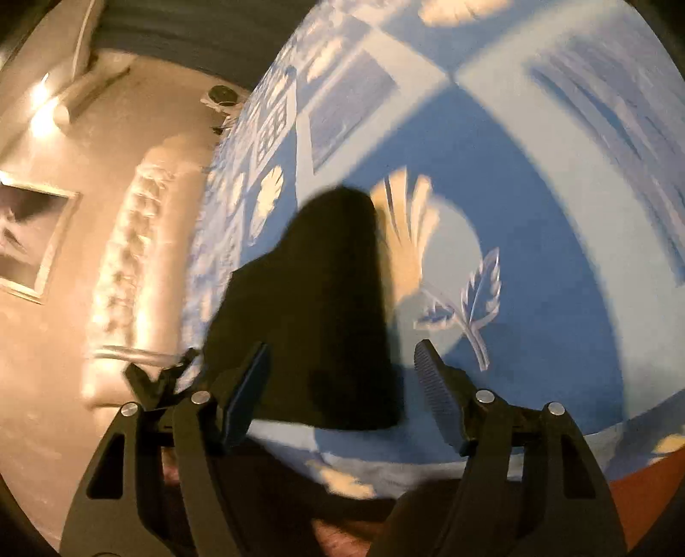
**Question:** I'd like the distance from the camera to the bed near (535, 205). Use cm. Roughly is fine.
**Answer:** roughly 10 cm

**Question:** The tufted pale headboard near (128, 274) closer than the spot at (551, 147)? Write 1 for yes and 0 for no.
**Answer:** 0

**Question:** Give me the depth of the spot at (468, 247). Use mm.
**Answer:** roughly 133 mm

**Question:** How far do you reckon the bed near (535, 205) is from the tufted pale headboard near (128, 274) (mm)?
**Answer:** roughly 1528 mm

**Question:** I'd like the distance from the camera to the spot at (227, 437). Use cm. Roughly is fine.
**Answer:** roughly 6 cm

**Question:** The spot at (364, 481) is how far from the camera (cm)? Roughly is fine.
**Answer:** roughly 15 cm

